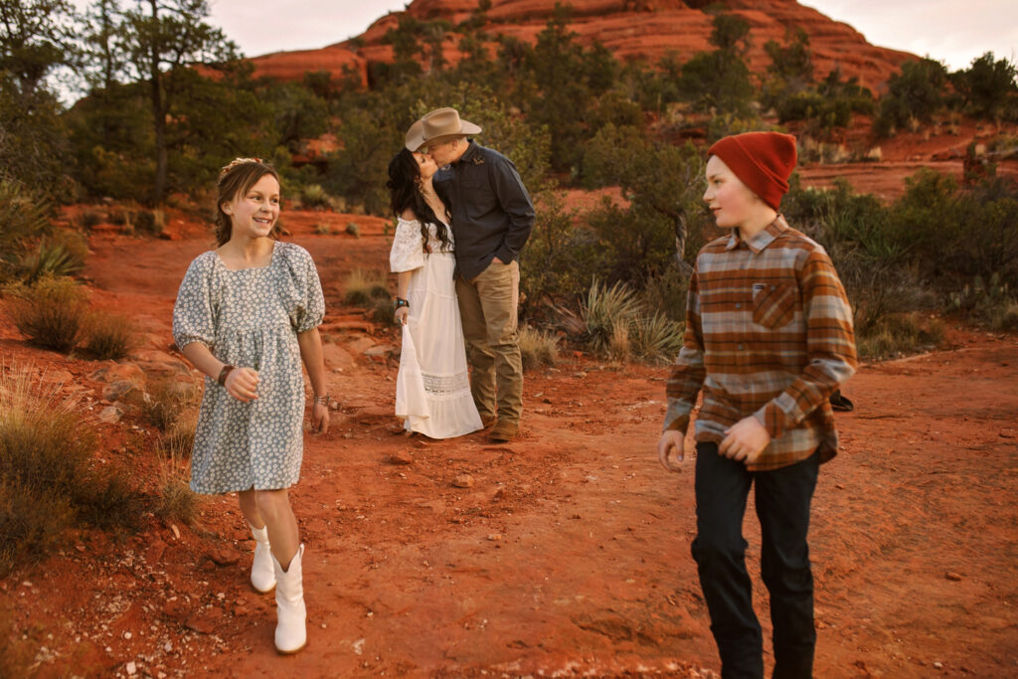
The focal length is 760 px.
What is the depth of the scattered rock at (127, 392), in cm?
519.5
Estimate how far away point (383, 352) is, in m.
8.211
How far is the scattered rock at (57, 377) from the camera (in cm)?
532.8
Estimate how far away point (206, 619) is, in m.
3.027
